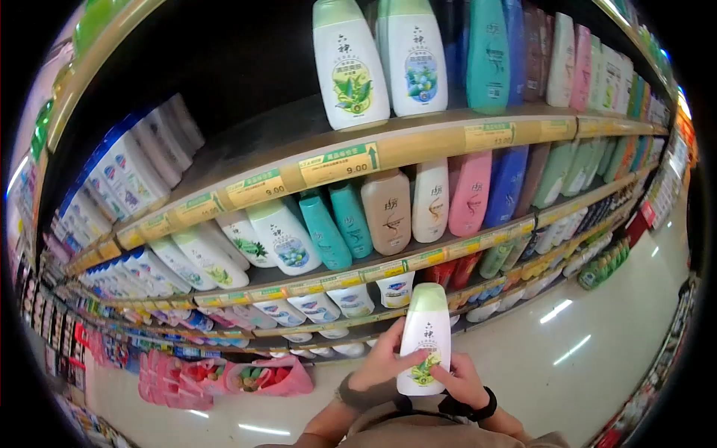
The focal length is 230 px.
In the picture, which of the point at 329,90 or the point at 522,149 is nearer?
the point at 329,90

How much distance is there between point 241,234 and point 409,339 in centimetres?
34.7

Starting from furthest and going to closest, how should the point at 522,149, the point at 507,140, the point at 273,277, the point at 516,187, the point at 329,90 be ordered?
the point at 273,277 > the point at 516,187 > the point at 522,149 > the point at 507,140 > the point at 329,90

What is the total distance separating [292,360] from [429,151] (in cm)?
115.3

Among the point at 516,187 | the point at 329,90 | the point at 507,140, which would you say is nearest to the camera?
the point at 329,90

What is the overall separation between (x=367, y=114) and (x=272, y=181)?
5.28 inches

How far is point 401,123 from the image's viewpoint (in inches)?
10.10

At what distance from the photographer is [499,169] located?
1.130 feet

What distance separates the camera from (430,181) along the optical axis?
34.5cm

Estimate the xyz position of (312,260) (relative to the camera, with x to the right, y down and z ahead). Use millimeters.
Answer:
(-86, 83, 447)

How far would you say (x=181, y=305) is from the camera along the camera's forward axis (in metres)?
0.482

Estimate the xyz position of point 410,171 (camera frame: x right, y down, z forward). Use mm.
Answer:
(83, -74, 343)

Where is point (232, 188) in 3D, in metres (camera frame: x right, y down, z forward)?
(-0.152, -0.038, 0.250)

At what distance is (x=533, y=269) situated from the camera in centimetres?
78.7

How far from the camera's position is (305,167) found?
0.249m

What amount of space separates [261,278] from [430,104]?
1.536 ft

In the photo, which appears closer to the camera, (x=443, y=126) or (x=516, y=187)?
(x=443, y=126)

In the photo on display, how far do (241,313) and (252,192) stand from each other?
1.605 ft

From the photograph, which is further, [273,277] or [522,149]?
[273,277]

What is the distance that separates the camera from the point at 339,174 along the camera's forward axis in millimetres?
258

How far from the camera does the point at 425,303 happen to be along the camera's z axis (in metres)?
0.269

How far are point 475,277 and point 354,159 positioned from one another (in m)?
0.651

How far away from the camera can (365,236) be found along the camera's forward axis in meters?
0.424
